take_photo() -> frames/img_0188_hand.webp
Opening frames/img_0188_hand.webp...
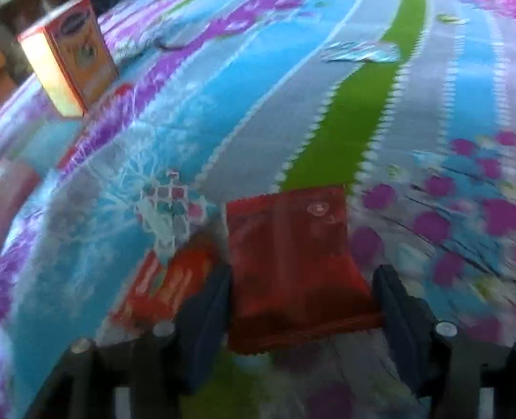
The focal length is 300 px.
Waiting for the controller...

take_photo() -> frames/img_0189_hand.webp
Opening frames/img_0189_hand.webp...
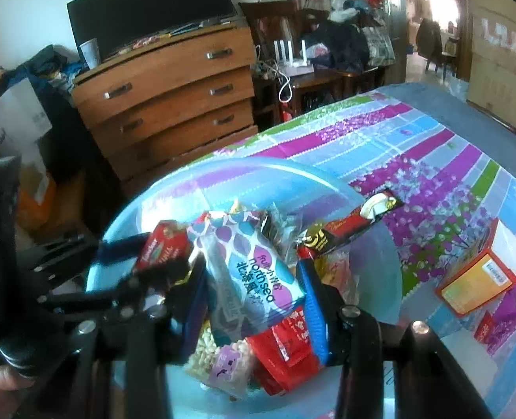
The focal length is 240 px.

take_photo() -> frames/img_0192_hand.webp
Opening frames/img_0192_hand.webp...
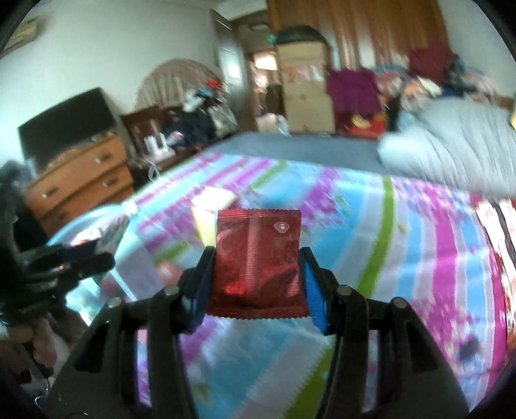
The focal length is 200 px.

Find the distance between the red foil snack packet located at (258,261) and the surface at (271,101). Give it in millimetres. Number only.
4441
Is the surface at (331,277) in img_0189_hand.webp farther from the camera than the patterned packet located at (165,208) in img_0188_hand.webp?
Yes
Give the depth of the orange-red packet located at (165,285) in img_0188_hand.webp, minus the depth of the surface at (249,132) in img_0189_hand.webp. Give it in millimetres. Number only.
-1194
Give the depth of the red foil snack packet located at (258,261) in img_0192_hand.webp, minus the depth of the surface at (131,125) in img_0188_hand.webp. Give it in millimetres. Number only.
-160
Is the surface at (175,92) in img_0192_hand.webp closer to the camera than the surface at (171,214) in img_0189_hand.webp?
No
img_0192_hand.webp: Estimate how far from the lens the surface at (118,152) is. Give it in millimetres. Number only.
1096
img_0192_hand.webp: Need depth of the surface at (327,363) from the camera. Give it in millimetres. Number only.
224
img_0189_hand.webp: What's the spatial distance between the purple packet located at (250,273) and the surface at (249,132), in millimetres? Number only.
1319
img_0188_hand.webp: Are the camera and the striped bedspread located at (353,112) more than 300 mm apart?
No
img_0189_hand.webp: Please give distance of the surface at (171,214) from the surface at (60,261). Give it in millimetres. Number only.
227
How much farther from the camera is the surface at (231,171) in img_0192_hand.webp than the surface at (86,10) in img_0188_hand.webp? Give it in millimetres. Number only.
638
